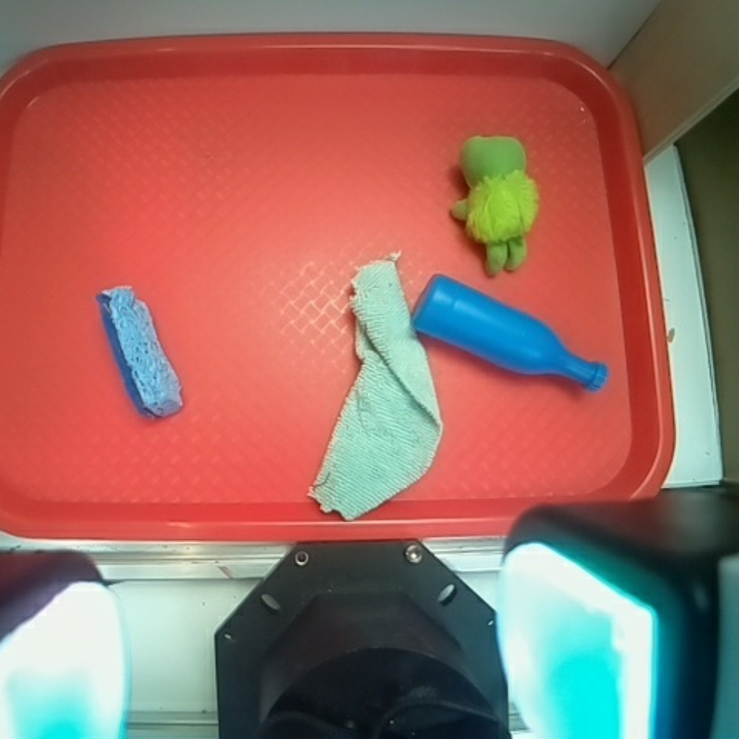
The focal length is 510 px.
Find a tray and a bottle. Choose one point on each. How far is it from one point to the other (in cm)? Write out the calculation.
Tray: pixel (311, 91), depth ≈ 30.7 cm
Bottle: pixel (504, 331), depth ≈ 26.6 cm
Offset across the image ≈ 18.3 cm
Depth offset = 30.7 − 26.6 = 4.1 cm
Distance = √(offset across the image² + depth offset²) = √(18.3² + 4.1²) = 18.8 cm
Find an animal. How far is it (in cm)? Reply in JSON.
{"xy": [498, 203], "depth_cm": 27.4}
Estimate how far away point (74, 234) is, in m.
0.295
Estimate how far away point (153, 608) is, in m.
0.278
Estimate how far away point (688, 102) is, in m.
0.254
